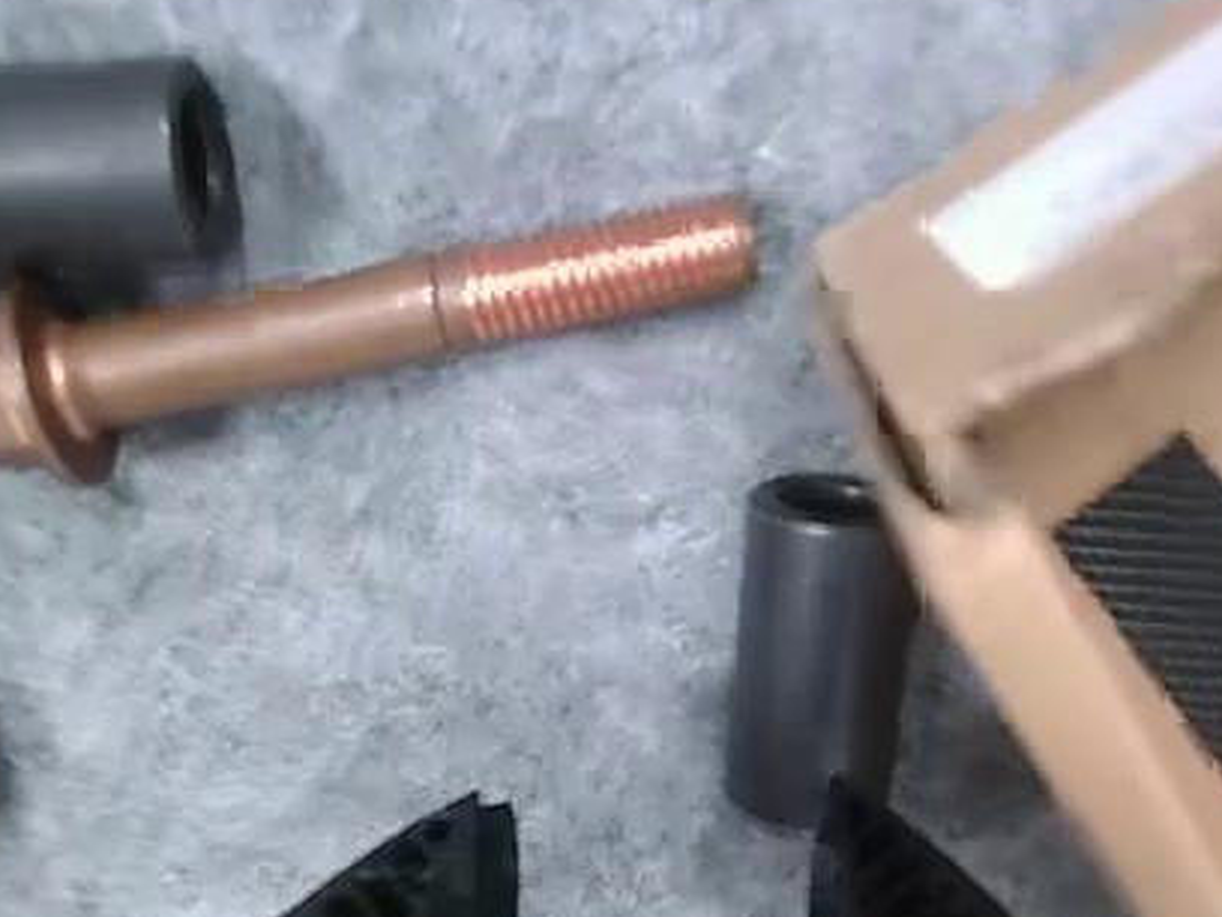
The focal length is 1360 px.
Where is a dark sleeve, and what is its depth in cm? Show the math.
Position in the image: (819, 690)
Edges: (806, 829), (840, 474)
Span in the image = sqrt((840 - 806)**2 + (829 - 474)**2) = 357 px
True span ~ 3.6 cm
Depth = focal length * true span / span in the image = 1360 * 3.6 / 357 = 13.7 cm
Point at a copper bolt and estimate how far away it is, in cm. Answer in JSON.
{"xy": [342, 328], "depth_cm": 12.3}
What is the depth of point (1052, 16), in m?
0.115
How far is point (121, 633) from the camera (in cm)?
14.9
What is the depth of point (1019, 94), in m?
0.118
